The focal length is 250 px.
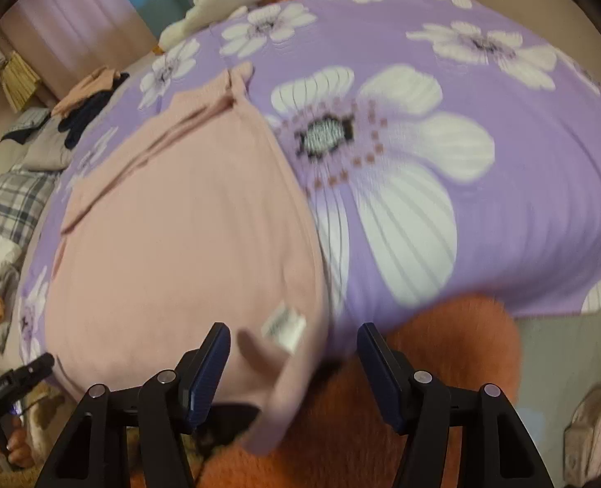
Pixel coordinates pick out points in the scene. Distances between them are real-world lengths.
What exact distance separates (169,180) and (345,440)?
0.24 meters

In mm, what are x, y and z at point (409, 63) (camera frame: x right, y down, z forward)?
(111, -187, 195)

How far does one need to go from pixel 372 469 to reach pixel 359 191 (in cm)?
13.7

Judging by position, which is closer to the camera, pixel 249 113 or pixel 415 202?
pixel 415 202

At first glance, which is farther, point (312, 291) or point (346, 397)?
point (312, 291)

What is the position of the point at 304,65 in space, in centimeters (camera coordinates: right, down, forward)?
(0.6, -22.5, 26.3)

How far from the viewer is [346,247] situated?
124 mm

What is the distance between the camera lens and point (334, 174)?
146 millimetres

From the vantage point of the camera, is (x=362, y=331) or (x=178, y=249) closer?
(x=362, y=331)

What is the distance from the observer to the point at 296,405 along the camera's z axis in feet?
0.30

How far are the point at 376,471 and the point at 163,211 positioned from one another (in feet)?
0.73

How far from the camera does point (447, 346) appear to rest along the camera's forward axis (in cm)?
8.9

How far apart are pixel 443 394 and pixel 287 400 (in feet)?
0.20

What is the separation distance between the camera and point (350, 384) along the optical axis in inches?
3.71

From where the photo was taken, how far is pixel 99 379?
0.15 meters

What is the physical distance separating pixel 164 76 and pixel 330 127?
2.094 feet

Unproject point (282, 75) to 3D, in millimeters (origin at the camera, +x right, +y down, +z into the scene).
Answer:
(-20, -209, 264)

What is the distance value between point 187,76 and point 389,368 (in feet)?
2.02

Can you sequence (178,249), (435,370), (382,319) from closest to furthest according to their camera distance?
1. (435,370)
2. (382,319)
3. (178,249)

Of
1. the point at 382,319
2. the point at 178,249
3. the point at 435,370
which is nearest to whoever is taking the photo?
the point at 435,370

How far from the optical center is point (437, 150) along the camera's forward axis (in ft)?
0.44

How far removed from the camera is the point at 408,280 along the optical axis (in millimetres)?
110

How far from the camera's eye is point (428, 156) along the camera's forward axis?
0.436 feet
